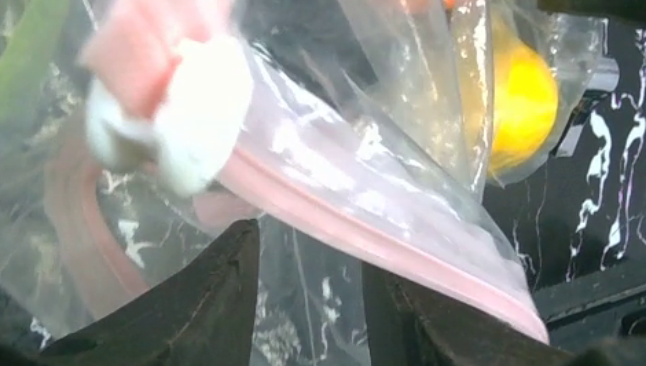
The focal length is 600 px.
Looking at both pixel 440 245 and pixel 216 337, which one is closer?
pixel 216 337

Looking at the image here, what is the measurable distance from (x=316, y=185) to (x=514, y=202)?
0.28m

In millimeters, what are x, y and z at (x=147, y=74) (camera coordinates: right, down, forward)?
(-31, -19, 105)

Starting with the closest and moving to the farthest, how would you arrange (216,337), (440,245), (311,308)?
1. (216,337)
2. (440,245)
3. (311,308)

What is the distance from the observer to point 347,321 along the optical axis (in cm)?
30.9

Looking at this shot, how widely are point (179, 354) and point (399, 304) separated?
3.8cm

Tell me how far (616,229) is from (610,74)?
0.14 meters

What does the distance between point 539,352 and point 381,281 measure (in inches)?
1.59

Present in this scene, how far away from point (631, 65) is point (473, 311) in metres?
0.37

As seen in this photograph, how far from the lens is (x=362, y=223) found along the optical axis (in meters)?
0.11

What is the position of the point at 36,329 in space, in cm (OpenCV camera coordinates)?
(-11.2, 5.7, 23.1)

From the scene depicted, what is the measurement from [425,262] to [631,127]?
0.36 m

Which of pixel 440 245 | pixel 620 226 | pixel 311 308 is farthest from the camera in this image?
pixel 620 226

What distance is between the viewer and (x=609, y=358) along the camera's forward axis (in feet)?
0.11

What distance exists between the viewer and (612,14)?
22.9 centimetres

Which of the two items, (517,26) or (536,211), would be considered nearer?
(517,26)

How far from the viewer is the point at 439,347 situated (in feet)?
0.24

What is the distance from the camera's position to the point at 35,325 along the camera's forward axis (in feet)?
0.76

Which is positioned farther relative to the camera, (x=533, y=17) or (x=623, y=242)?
(x=623, y=242)

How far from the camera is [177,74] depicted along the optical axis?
104mm

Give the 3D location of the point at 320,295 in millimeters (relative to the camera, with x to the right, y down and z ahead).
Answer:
(-1, 55, 295)

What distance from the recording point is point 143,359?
0.07m

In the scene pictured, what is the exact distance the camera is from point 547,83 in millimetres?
262
